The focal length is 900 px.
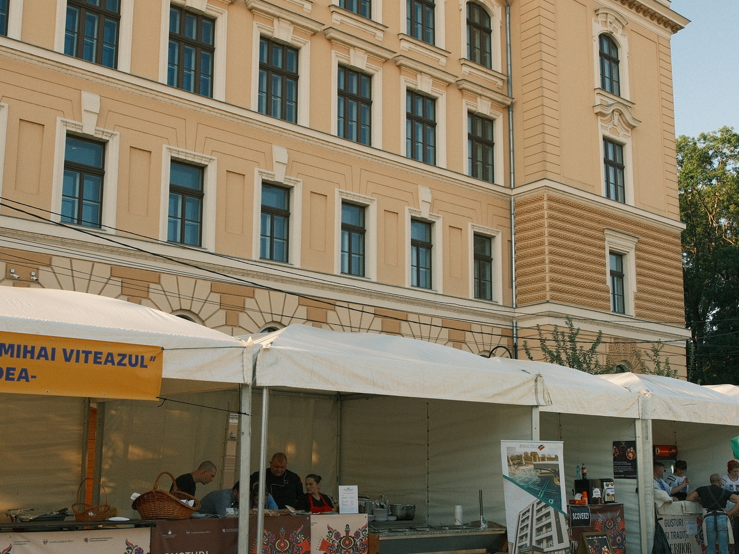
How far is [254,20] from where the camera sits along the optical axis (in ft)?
64.0

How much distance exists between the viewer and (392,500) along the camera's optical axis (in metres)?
13.2

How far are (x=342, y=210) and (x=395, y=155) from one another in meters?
2.08

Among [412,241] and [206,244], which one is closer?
[206,244]

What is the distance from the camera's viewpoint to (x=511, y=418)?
38.4 feet

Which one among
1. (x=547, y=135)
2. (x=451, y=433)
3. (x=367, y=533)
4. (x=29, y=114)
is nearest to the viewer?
(x=367, y=533)

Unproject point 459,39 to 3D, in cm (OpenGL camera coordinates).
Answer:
(232, 615, -2396)

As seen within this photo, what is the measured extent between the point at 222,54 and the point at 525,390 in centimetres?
1083

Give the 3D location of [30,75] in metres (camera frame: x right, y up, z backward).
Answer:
(-6.08, 3.59, -16.12)

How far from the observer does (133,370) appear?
780 centimetres

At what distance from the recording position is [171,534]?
8252 mm

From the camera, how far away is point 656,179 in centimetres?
2737

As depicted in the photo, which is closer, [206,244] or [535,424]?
[535,424]

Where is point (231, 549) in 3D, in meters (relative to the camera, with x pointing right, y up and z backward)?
(-1.36, -2.69, -8.68)

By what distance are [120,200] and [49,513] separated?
25.4ft

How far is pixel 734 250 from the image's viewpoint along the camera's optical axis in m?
40.9

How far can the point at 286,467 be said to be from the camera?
11.8 metres

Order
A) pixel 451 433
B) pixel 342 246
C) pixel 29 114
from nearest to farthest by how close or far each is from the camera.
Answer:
1. pixel 451 433
2. pixel 29 114
3. pixel 342 246

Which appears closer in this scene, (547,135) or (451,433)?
(451,433)

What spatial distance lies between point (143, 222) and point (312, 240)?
406cm

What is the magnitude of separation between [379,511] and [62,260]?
7.66 metres

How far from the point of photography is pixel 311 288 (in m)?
19.2

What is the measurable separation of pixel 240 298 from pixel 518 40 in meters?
11.9
